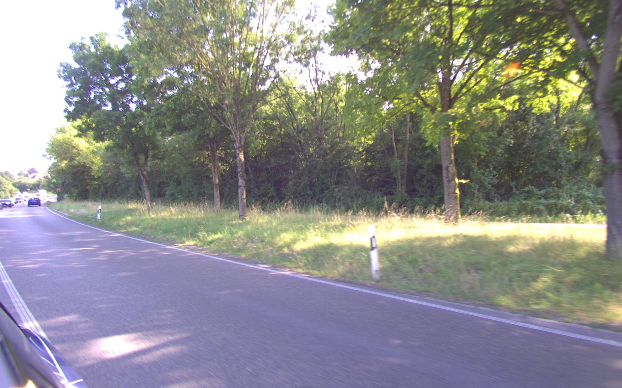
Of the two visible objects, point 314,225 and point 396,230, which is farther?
point 314,225

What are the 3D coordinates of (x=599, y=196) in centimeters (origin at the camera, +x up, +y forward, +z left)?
(-20, 1824, -1654)

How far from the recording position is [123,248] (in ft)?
33.0

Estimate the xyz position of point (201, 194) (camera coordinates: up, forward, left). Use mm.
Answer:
(-190, 36732, 11914)

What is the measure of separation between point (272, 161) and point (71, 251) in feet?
65.8

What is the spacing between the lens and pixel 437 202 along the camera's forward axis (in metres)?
21.0

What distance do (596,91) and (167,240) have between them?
13.2 metres

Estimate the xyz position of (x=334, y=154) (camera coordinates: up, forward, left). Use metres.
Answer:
(2.80, 24.16, -2.10)

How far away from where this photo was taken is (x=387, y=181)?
27.7 metres

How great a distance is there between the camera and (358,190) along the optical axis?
974 inches

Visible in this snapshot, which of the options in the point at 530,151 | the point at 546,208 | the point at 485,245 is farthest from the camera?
the point at 530,151

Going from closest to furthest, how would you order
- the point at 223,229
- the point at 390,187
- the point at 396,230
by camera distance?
1. the point at 396,230
2. the point at 223,229
3. the point at 390,187

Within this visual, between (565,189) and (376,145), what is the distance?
15.0 meters

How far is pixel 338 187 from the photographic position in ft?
81.2

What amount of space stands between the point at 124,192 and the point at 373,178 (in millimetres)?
39696

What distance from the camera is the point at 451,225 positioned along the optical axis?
42.0 feet

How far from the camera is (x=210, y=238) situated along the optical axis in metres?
11.5

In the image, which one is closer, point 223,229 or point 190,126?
point 223,229

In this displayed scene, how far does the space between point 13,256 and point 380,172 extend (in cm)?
2775

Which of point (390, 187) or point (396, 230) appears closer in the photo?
point (396, 230)

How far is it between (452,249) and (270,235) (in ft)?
18.3

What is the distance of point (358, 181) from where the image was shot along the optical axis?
82.4 feet

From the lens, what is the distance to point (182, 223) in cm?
1519
